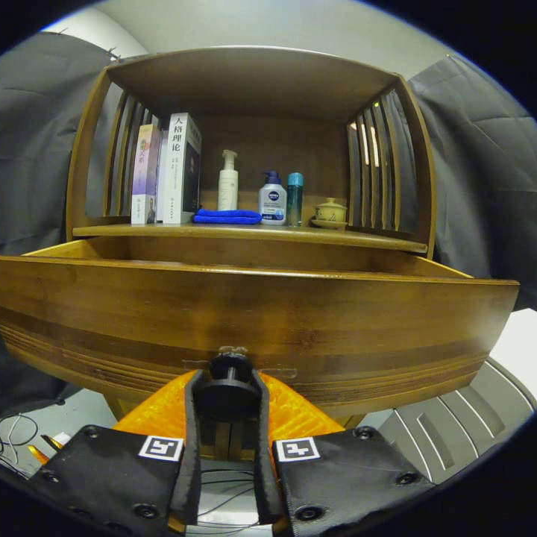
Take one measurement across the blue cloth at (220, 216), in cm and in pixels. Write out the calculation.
Physical size ≈ 13.4 cm
Edges: (194, 215), (261, 218)
Apparent size = √((261 - 194)² + (218 - 215)²) = 67 px
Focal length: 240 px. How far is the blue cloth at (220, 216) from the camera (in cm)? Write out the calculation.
Distance from the camera = focal length × physical size / apparent size = 240 × 13.4 / 67 = 48.0 cm
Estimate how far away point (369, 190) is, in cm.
46.3
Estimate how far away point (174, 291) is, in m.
0.140
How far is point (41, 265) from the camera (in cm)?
14.2
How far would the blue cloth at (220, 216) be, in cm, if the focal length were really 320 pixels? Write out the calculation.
Distance from the camera = focal length × physical size / apparent size = 320 × 13.4 / 67 = 64.0 cm
